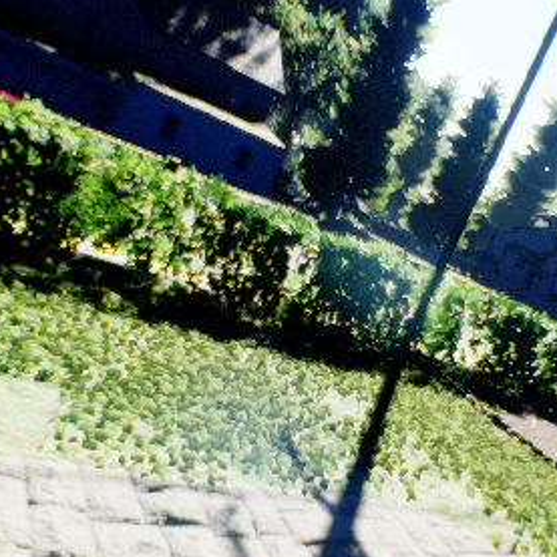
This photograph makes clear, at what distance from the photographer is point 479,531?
19.8ft

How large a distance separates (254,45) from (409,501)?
46.7 meters

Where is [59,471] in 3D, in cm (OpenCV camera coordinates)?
(-149, 135, 445)

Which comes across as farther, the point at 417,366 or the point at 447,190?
the point at 447,190

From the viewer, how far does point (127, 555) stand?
12.6 feet

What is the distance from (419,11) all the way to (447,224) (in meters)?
22.0

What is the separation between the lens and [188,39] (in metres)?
44.6

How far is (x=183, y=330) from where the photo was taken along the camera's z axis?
28.2ft

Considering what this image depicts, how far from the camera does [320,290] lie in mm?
10803

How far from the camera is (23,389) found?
17.8 feet

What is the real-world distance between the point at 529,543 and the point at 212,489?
11.7ft

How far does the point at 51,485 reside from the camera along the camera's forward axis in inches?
168

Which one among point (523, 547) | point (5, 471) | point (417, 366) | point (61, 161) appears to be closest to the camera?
point (5, 471)

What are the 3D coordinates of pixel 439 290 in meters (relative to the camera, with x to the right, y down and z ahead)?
(3.36, 0.29, 13.09)

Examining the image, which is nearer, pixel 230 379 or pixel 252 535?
pixel 252 535

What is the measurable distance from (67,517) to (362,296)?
7.83 m

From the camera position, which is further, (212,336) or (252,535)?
(212,336)

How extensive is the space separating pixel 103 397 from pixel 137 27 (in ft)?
136

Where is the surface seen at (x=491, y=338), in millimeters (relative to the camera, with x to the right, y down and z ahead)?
(4458, 1286, 12963)

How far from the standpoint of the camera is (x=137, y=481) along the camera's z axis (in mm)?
4679

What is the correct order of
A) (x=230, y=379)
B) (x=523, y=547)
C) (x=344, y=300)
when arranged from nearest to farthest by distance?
(x=523, y=547)
(x=230, y=379)
(x=344, y=300)

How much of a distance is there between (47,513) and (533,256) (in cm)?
5417

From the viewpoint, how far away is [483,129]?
181ft
